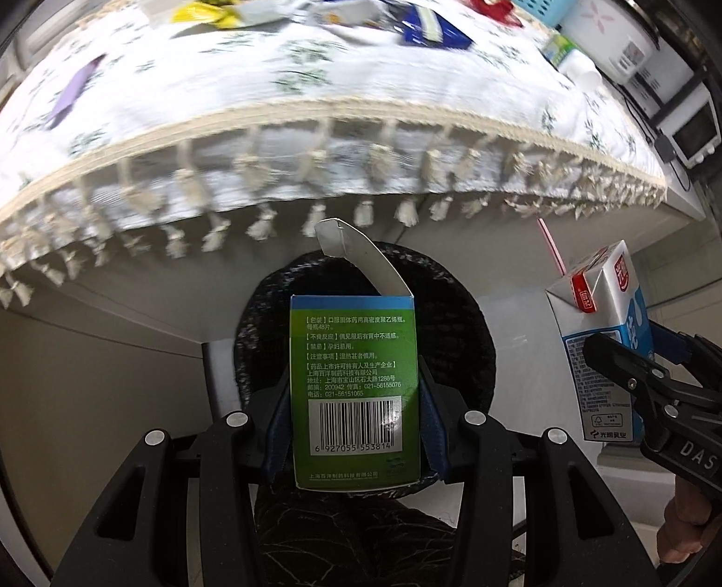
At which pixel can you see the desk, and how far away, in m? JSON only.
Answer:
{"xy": [310, 131], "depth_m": 0.107}

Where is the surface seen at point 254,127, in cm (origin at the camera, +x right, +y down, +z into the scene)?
(-4.3, -6.7, 9.6)

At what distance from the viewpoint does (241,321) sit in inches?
10.34

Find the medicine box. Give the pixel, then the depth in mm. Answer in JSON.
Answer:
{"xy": [354, 392], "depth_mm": 94}

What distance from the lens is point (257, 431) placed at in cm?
7.1

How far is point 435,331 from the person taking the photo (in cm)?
38.5

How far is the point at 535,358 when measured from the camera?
3.341 ft

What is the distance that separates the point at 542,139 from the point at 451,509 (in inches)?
45.05

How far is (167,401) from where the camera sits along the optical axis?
467 millimetres

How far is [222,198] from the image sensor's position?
128mm

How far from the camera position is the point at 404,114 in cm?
11.0

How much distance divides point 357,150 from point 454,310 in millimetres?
257

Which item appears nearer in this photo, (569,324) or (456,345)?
(569,324)

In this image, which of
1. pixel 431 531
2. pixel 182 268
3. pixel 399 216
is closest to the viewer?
pixel 399 216

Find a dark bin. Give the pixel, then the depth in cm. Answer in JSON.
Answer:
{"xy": [445, 318], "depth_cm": 35.7}

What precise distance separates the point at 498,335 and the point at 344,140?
3.511 feet

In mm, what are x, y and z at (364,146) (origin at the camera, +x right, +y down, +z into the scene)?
(2, -71, 125)

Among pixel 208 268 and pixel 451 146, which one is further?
pixel 208 268

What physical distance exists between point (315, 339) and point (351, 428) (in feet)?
0.110

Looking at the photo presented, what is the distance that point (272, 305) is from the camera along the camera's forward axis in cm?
27.9
